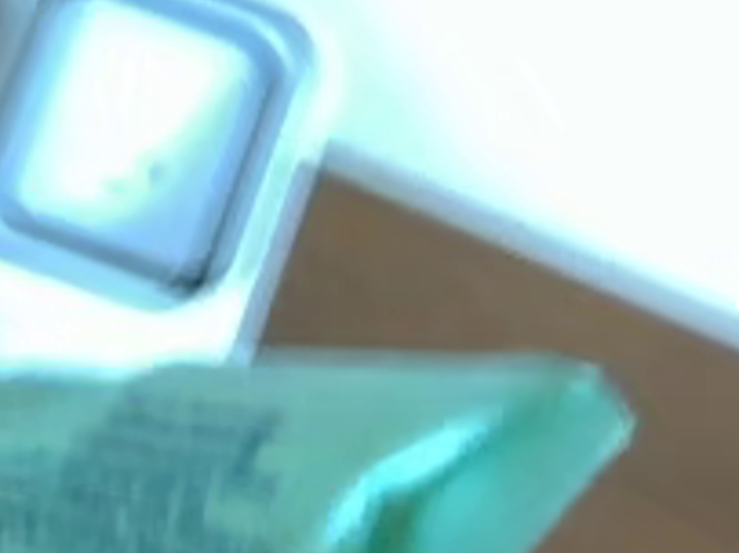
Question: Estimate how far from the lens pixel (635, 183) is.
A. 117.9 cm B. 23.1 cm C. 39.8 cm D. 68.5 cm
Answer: C.

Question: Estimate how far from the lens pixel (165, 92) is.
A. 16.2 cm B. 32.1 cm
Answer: B.

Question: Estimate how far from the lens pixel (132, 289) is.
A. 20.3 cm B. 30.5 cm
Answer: B.

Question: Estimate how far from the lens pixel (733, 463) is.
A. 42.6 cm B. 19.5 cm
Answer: A.

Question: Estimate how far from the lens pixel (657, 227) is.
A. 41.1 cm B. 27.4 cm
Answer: A.

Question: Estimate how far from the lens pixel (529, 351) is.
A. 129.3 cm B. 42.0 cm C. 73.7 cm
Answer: B.

